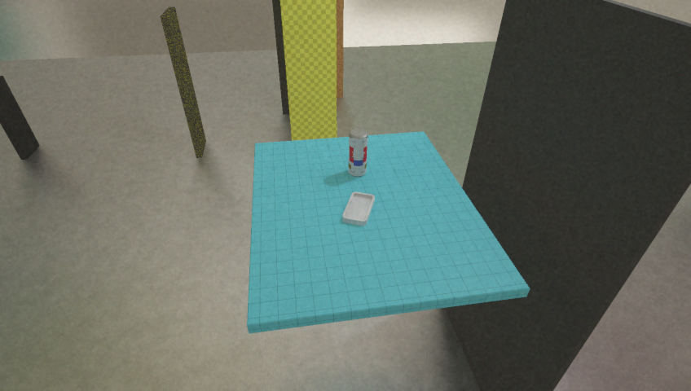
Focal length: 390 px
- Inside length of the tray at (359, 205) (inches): 4
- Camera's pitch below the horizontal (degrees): 37
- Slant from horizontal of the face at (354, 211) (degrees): 0
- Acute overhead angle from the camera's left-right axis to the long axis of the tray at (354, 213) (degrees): 75
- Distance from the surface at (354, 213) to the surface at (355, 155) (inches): 7
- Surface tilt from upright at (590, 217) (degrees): 0
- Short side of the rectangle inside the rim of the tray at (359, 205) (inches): 2
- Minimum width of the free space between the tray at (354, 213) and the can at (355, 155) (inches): 4
